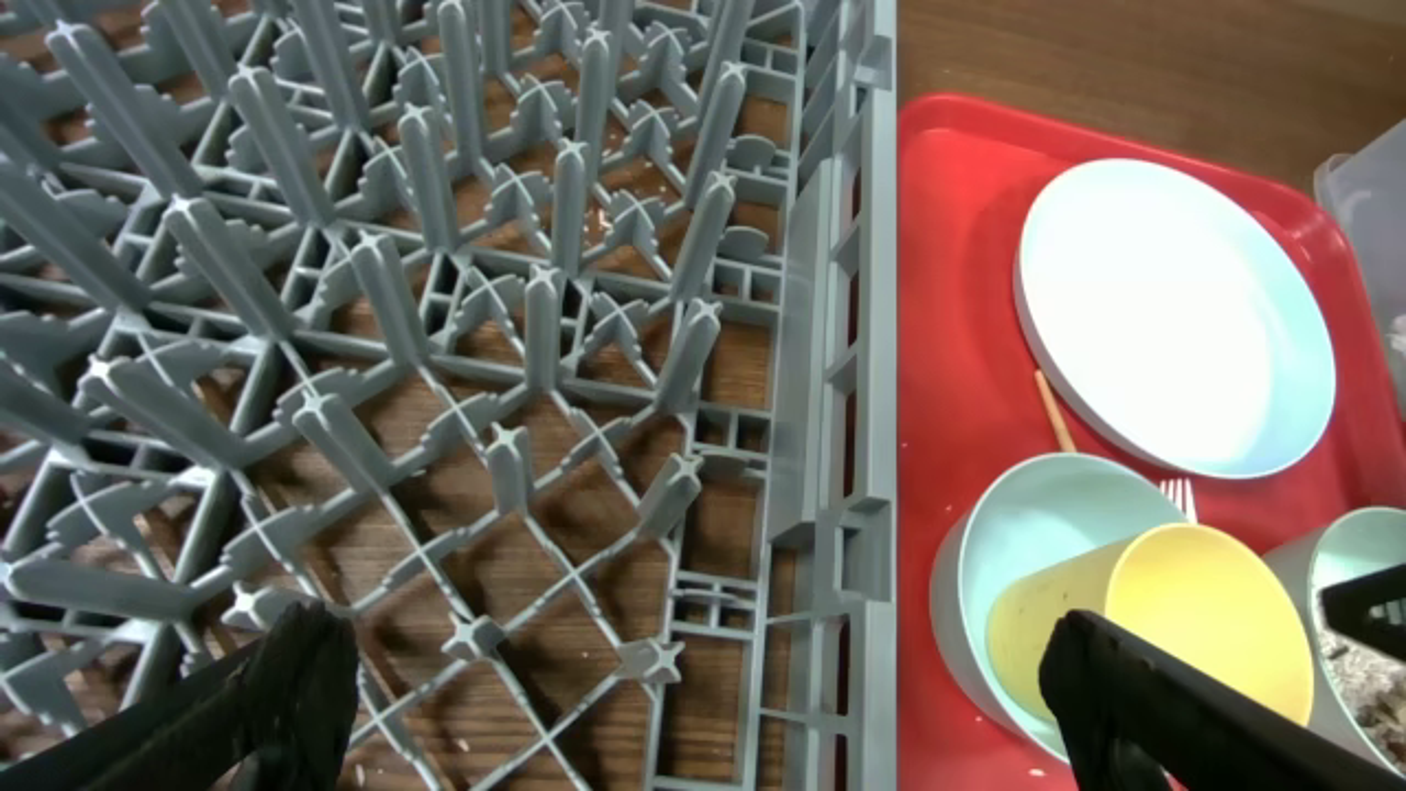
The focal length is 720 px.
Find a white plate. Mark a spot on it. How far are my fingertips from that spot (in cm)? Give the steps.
Where the fingertips would meet: at (697, 649), depth ≈ 9.5 cm
White plate: at (1176, 319), depth ≈ 38.6 cm
Ahead = object depth - fingertip depth = 38.6 - 9.5 = 29.1 cm
Right of the fingertips ≈ 25.9 cm
Down from the fingertips ≈ -7.6 cm
Distance = √(ahead² + right² + down²) = √(29.1² + 25.9² + (-7.6)²) = 39.7 cm
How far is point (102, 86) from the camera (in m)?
0.23
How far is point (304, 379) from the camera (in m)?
0.27
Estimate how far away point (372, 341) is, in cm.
28.0
